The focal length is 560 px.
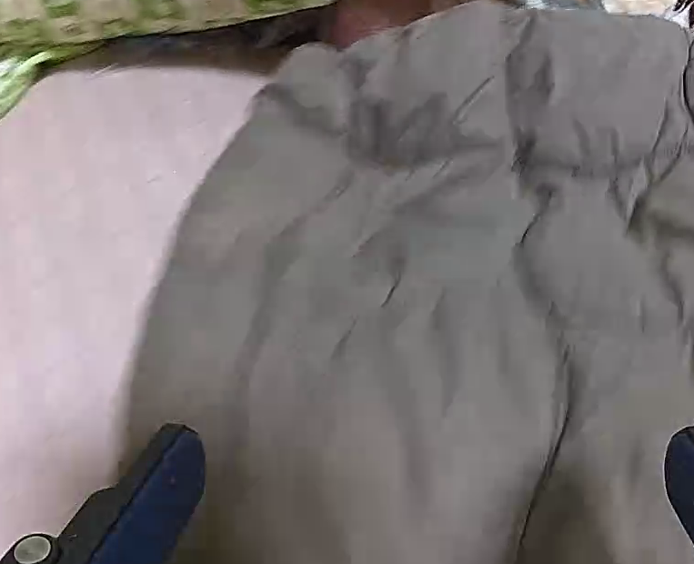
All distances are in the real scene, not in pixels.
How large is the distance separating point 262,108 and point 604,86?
162 mm

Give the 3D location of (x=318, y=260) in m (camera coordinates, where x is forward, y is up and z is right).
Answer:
(0.192, 0.007, -0.010)

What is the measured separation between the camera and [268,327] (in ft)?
0.577

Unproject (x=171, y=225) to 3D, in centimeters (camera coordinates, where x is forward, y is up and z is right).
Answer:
(32.9, 3.4, -10.8)

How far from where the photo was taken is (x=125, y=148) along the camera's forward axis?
38.6 centimetres

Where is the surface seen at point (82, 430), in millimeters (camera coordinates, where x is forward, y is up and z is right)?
(229, -67, -122)

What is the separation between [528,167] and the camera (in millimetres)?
208

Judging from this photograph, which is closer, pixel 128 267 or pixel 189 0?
pixel 128 267

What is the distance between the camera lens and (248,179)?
229 mm

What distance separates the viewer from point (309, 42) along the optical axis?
0.509m

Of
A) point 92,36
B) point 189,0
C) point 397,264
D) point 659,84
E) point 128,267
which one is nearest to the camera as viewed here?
point 397,264

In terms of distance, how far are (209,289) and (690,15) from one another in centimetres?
43.4

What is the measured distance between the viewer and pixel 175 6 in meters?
0.383

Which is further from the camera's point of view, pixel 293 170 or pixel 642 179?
pixel 293 170

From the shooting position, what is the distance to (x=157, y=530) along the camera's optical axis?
91 millimetres

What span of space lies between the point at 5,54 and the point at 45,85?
0.197 ft

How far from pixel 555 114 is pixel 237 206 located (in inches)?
5.30

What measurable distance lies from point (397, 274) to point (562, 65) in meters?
0.127

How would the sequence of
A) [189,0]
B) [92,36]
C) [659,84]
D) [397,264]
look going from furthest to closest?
1. [92,36]
2. [189,0]
3. [659,84]
4. [397,264]

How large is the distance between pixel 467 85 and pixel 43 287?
25.3 centimetres

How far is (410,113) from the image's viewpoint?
0.233 metres

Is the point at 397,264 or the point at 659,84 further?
the point at 659,84

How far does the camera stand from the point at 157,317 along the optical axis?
0.616 ft
